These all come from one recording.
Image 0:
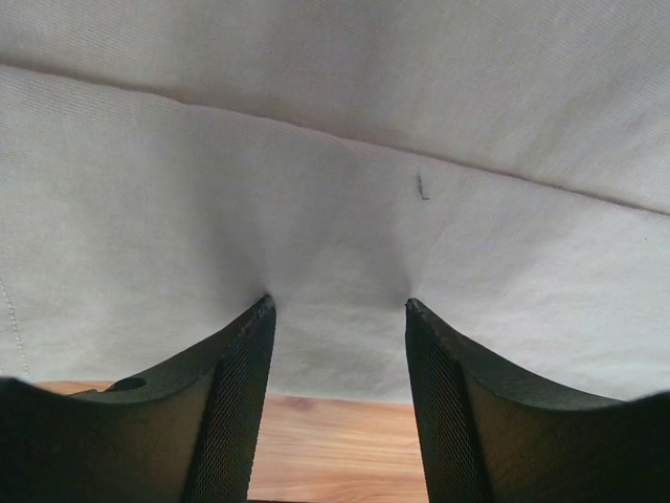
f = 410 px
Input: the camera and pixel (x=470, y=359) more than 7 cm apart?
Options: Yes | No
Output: Yes
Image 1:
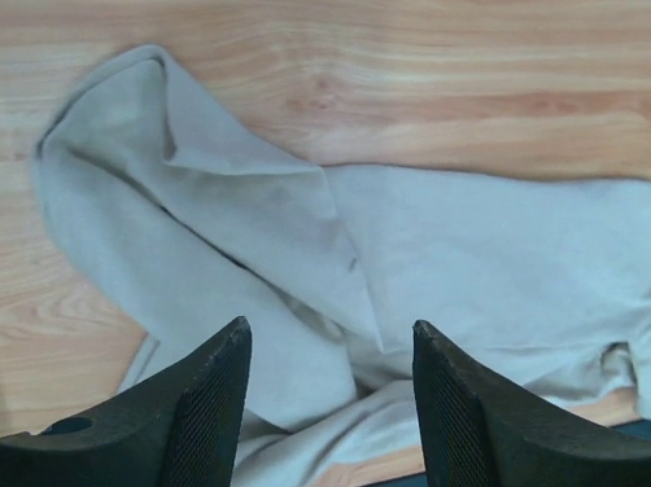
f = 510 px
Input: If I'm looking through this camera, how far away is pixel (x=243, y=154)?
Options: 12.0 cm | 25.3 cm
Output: 25.3 cm
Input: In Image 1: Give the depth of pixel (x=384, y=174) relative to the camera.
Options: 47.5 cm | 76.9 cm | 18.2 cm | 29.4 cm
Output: 29.4 cm
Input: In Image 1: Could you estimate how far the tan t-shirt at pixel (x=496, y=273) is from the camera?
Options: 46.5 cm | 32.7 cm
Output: 32.7 cm
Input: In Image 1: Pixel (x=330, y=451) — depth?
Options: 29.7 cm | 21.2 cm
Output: 29.7 cm
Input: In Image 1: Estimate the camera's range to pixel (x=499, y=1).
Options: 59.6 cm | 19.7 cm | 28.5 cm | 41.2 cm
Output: 28.5 cm
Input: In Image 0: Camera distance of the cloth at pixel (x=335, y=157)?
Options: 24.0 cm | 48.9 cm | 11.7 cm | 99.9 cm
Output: 11.7 cm
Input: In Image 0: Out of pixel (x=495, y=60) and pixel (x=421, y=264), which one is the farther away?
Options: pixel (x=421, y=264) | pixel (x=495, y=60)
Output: pixel (x=421, y=264)
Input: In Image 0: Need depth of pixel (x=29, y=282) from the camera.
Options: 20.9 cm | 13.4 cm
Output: 13.4 cm
